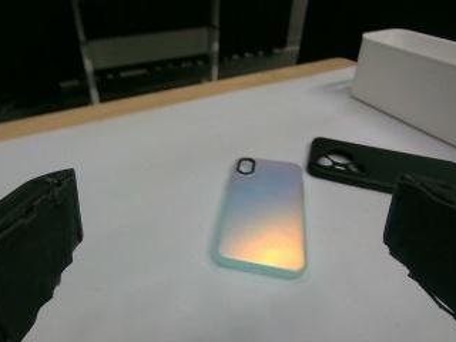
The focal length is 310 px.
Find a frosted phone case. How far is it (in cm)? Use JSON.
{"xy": [260, 240], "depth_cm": 26.4}
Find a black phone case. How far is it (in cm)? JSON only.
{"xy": [359, 166], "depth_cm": 34.4}
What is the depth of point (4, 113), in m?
1.76
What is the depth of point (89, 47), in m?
1.59
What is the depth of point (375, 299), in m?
0.23
